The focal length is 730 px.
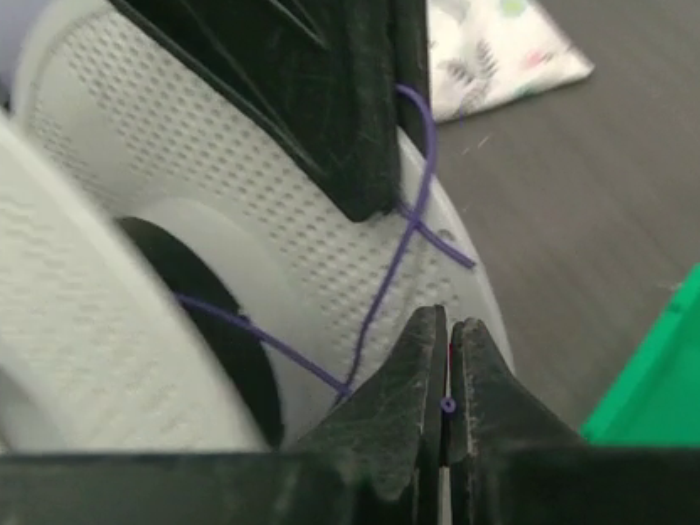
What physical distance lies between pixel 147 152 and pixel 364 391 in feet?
0.41

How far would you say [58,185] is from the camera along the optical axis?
0.12 meters

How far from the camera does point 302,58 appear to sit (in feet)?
0.49

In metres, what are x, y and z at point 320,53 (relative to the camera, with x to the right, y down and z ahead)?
(-0.005, -0.041, 0.146)

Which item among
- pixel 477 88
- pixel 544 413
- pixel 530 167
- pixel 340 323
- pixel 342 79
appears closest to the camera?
pixel 544 413

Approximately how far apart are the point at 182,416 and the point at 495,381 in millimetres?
50

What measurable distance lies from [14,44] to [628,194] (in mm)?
572

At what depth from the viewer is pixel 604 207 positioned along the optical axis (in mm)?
509

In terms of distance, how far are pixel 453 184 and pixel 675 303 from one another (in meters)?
0.21

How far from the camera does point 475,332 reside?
12.9 centimetres

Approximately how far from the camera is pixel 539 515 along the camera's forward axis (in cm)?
3.3

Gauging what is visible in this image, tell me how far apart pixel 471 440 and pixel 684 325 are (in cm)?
35.3

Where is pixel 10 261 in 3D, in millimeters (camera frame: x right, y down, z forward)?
(-58, 0, 138)

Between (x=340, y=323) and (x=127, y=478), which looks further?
(x=340, y=323)

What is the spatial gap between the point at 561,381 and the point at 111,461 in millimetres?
443

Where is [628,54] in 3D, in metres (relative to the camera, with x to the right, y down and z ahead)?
(0.235, -0.176, 0.582)

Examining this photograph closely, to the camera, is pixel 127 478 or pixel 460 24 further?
pixel 460 24

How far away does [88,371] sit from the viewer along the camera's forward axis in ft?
0.44

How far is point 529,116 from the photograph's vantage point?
1.861 feet

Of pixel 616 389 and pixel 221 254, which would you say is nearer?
pixel 221 254

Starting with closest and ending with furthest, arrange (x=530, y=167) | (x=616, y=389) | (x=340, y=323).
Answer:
(x=340, y=323)
(x=616, y=389)
(x=530, y=167)

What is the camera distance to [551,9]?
626 mm

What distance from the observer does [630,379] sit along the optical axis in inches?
14.32
